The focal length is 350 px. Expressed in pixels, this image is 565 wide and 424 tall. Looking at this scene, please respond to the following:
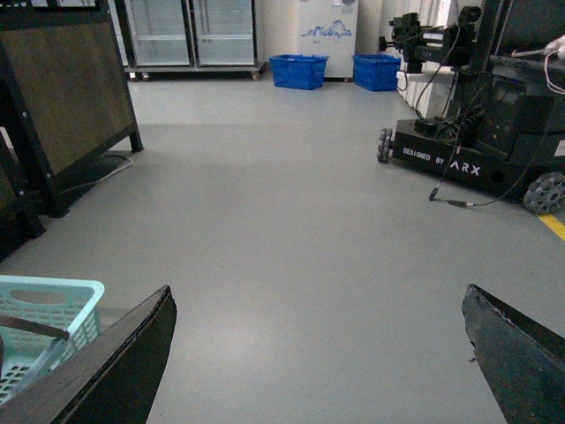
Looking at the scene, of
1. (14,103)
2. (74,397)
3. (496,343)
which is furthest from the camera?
(14,103)

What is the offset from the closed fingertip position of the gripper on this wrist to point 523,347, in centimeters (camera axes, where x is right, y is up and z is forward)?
(4.5, -0.6, -2.4)

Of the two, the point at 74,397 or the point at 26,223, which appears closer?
the point at 74,397

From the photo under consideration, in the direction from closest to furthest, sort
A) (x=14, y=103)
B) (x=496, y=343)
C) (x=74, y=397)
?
(x=74, y=397), (x=496, y=343), (x=14, y=103)

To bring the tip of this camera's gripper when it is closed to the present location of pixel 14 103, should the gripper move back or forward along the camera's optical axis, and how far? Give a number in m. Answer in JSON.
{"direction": "forward", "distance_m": 0.948}

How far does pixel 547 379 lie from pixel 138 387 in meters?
0.09

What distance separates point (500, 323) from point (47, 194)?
143.2 cm

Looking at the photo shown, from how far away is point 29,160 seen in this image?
114.3 cm

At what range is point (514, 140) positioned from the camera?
1.16m

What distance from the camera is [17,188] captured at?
110.4 cm

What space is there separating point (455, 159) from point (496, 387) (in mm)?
1447

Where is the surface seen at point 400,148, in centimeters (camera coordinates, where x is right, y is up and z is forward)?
(51.2, 29.4, 153.2)

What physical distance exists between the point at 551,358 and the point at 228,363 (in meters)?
0.76

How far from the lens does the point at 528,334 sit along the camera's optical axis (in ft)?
0.26

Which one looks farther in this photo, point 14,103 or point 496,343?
point 14,103

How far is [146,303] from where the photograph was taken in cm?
8.4

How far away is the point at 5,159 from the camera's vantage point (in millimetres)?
1062

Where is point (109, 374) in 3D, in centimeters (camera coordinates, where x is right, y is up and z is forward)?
(-3.6, -3.3, 7.2)

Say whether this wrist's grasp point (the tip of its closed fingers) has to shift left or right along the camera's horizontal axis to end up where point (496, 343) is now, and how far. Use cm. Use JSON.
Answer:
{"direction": "right", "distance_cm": 4.4}

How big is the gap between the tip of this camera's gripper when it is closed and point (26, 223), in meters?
1.35

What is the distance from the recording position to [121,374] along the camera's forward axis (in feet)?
0.25

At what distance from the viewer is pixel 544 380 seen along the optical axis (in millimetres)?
72

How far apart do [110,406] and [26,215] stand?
1334mm

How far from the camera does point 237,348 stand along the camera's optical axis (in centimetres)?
79.0

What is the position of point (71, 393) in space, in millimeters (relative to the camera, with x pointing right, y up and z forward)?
(-38, -32, 63)
